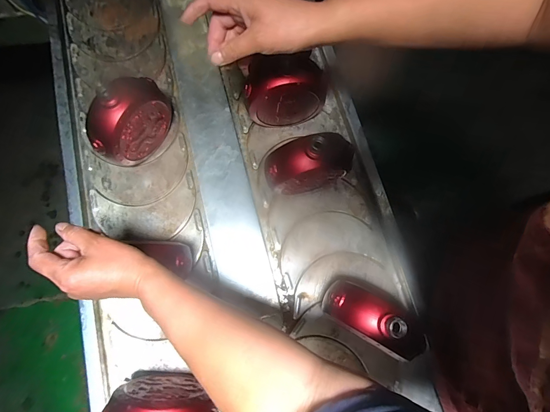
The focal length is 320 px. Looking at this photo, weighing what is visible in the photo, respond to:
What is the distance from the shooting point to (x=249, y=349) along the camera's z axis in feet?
0.881

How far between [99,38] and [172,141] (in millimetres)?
277

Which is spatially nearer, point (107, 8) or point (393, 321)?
point (393, 321)

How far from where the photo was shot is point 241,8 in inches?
12.54

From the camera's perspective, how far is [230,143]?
1.887 feet

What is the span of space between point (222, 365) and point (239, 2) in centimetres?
34.3

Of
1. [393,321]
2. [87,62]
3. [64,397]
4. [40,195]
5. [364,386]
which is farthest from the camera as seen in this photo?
[40,195]

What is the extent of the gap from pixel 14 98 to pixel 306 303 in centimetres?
141.4

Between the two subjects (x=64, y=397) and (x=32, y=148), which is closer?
(x=64, y=397)

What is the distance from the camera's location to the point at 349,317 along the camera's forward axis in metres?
0.415

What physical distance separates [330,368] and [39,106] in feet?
5.003

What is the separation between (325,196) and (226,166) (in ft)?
0.612

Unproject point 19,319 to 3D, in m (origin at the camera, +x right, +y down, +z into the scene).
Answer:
(-0.929, 0.413, 1.142)

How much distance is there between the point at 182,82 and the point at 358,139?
0.353 metres

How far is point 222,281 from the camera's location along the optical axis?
1.690 ft

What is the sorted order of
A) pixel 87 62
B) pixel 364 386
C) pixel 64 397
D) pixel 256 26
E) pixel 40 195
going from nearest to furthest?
1. pixel 364 386
2. pixel 256 26
3. pixel 87 62
4. pixel 64 397
5. pixel 40 195

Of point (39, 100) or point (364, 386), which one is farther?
point (39, 100)

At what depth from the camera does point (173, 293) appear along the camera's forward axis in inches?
12.61

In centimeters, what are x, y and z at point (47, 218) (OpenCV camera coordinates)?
(-90.9, 4.9, 125.9)

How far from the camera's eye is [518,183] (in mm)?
1266

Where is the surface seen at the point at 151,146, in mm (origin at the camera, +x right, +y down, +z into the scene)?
(-215, -104, 550)

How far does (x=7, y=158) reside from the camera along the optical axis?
48.35 inches

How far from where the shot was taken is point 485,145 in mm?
1259
